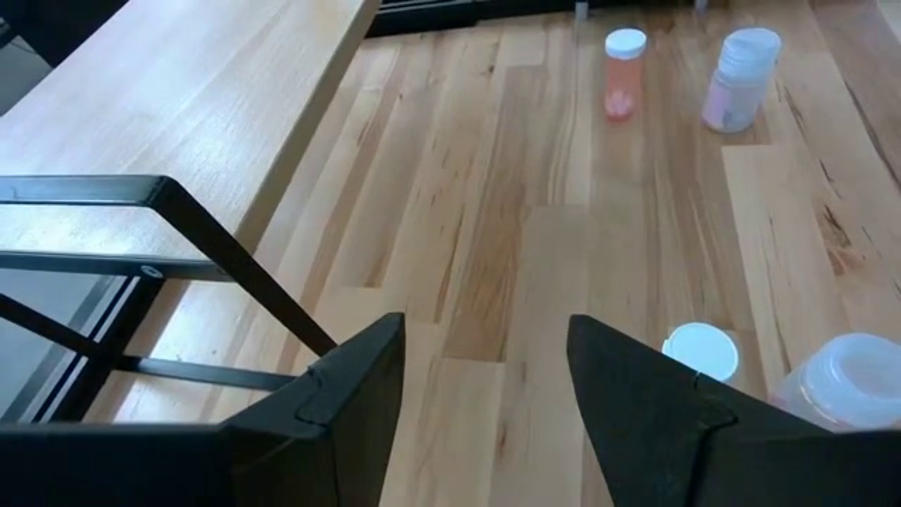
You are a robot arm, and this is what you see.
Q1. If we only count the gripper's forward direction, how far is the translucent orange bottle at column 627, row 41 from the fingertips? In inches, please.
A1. 9.6 inches

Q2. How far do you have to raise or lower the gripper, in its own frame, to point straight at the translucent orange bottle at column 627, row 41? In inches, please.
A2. Up by 3.5 inches

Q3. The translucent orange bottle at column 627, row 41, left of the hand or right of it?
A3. Right

